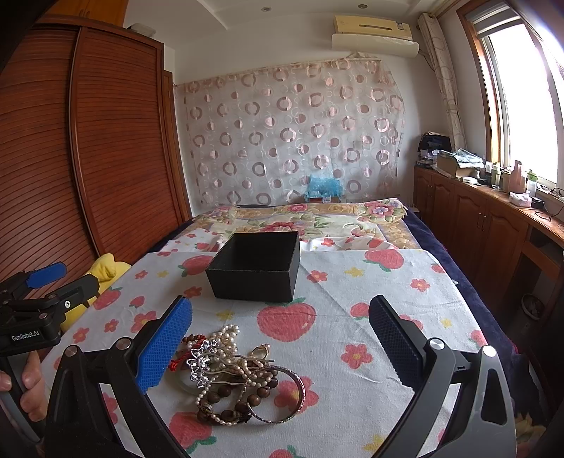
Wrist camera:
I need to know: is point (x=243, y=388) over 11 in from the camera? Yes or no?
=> no
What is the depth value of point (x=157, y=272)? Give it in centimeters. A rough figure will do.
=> 42
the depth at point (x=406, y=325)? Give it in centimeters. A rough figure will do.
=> 7
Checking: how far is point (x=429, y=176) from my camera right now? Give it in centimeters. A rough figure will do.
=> 159
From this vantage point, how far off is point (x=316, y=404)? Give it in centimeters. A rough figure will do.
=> 16
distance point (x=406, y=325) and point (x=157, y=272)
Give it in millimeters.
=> 480
